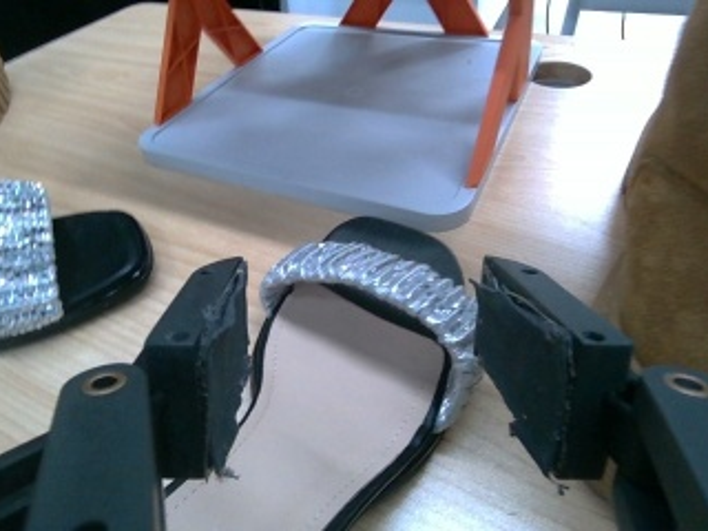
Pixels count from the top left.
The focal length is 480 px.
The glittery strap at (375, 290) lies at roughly 17.3cm from the camera.
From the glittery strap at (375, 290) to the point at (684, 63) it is 10.8cm.
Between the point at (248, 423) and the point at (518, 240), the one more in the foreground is the point at (248, 423).
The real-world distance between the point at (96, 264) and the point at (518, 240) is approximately 21.9cm.
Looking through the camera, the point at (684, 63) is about 12.8cm away.
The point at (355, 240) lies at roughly 23.3cm from the camera.
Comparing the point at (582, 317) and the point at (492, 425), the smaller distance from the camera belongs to the point at (582, 317).
